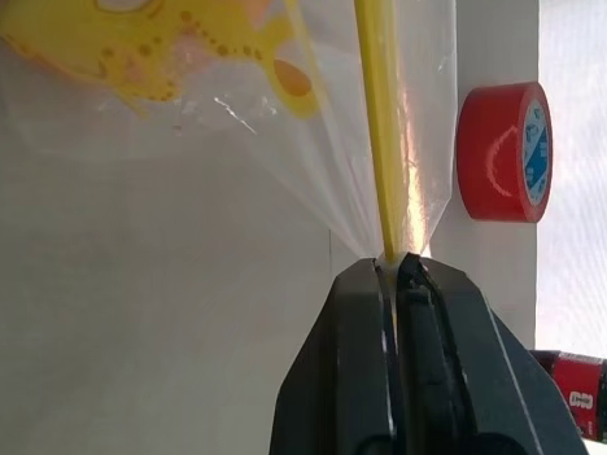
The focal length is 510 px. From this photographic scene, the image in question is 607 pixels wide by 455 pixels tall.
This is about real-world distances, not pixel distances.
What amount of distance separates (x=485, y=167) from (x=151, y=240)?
290mm

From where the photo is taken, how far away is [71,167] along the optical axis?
14.7cm

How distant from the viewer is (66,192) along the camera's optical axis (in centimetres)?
14.7

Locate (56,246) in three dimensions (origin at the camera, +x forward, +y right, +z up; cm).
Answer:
(14.6, -6.8, -0.5)

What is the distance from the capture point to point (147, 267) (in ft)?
0.56

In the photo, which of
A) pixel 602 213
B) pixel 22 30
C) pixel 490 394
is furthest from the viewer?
pixel 602 213

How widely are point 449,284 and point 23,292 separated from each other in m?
0.12

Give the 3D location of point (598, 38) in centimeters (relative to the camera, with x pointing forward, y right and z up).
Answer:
(71.4, 43.5, 28.0)

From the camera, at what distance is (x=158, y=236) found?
172mm

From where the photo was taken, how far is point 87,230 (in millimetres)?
153

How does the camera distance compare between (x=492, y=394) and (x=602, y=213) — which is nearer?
(x=492, y=394)

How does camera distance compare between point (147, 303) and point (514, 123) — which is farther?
point (514, 123)

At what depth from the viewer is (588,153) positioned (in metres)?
0.73

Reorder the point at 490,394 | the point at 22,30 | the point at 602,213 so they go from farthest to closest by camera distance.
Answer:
the point at 602,213
the point at 22,30
the point at 490,394

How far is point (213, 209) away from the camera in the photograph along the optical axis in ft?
0.62

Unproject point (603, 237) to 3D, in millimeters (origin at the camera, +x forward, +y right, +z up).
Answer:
(734, 452, -16)

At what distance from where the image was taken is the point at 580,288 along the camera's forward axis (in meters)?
0.76

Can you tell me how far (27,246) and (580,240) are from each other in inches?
31.11

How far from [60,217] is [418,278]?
108 millimetres

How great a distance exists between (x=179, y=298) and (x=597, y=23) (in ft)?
2.58

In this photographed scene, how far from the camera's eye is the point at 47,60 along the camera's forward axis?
0.13 meters

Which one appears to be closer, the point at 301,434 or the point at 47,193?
the point at 301,434

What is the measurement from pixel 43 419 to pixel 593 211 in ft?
2.58
